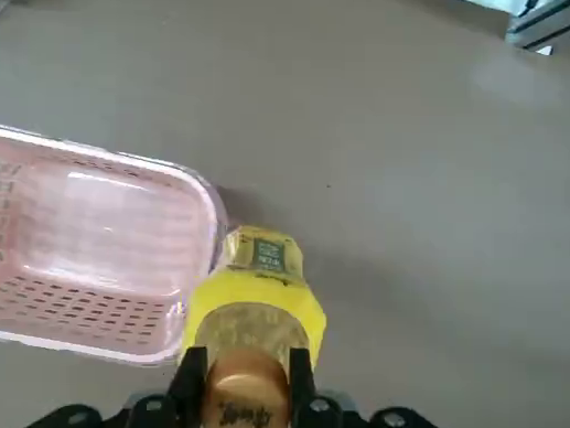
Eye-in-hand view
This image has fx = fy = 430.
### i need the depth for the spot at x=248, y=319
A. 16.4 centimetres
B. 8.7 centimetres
A

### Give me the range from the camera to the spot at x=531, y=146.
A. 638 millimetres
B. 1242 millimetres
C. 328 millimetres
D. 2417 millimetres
A

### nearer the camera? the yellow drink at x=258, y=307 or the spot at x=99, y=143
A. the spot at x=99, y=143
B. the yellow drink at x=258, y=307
B

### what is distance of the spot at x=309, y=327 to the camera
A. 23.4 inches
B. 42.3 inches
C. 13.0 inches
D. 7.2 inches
D

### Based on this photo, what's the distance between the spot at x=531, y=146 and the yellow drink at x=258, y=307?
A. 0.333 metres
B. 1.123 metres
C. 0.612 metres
C

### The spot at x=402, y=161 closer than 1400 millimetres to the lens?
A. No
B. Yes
B

